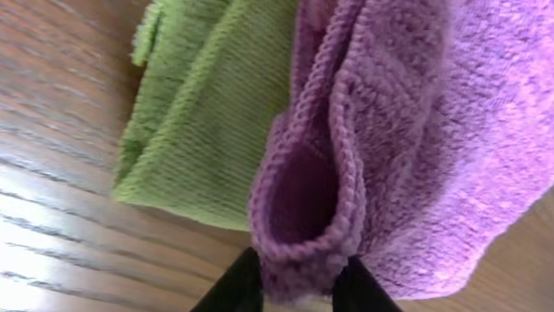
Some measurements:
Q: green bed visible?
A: no
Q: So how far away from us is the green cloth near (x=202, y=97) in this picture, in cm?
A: 10.1
